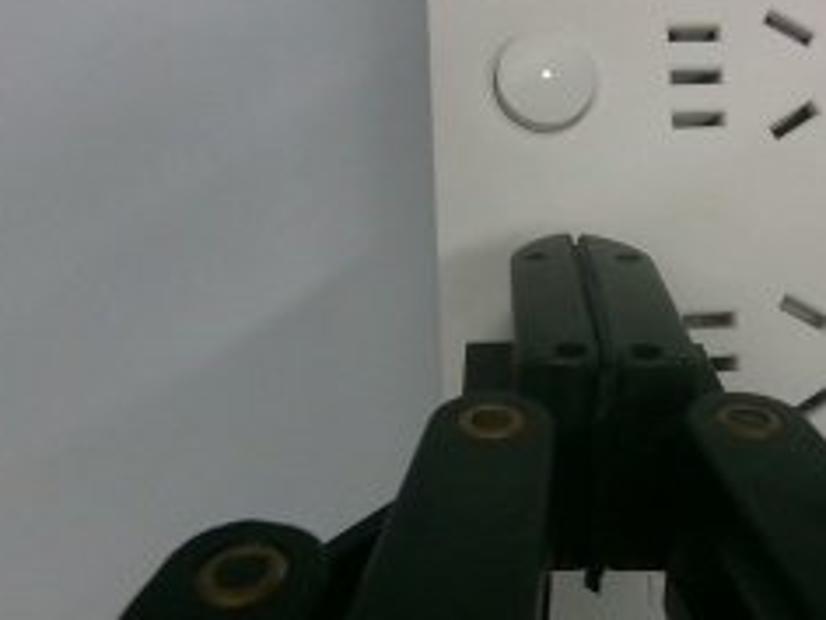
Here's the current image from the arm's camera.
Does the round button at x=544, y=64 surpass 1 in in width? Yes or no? no
